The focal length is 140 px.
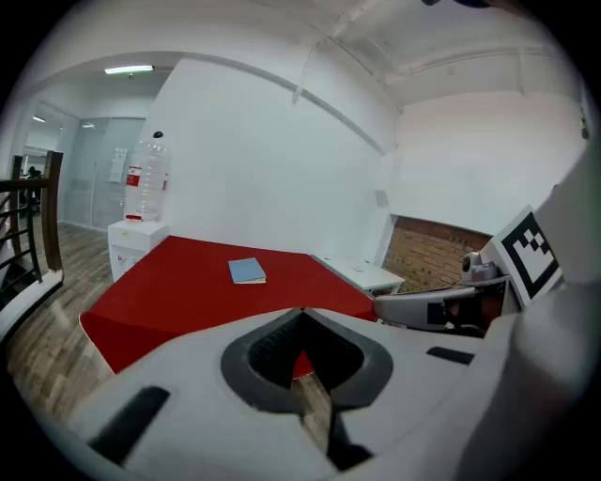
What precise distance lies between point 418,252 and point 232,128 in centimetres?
217.6

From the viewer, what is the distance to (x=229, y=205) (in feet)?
3.080

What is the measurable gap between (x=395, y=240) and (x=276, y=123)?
1.859 metres

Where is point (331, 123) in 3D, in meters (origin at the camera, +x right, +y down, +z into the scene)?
(0.295, -1.119, 1.120)

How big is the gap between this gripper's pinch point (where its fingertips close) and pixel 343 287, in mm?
784

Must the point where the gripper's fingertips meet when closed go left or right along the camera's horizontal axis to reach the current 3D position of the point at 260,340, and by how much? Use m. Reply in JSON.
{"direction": "left", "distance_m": 0.028}

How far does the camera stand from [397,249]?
1618mm

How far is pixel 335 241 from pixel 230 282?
1.156 meters

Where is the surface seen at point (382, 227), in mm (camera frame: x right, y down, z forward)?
(1020, -150, 1628)

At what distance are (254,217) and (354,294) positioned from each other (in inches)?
34.39

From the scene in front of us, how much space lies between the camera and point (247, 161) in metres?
0.913

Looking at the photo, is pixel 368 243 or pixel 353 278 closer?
pixel 353 278

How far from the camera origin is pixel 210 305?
0.390 m

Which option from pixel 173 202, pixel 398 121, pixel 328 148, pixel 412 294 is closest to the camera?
pixel 412 294

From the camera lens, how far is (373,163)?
4.868ft

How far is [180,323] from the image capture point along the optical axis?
0.280m

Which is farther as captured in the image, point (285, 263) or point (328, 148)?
point (328, 148)

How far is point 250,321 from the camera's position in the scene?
0.083 m

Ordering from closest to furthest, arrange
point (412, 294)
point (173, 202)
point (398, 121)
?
point (412, 294) → point (173, 202) → point (398, 121)

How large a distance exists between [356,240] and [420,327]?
5.405ft

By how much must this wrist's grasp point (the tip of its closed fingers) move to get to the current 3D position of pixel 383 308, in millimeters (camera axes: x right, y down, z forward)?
(78, 18, 17)

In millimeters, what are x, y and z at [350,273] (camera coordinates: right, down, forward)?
(413, 285, 1127)

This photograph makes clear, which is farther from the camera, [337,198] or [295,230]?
[337,198]

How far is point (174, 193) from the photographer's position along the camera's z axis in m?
0.738

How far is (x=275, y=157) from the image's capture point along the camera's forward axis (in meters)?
0.996

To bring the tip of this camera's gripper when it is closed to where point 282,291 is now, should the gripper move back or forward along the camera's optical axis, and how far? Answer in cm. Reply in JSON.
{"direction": "forward", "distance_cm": 50.4}

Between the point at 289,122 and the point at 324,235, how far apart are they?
106.1cm
